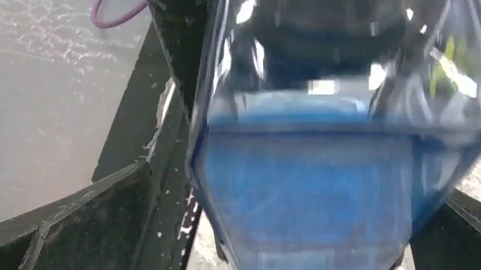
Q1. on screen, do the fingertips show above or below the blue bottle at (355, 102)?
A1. In the 2D image, the fingertips are below the blue bottle at (355, 102).

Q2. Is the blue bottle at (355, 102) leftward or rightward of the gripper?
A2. I'm going with right.

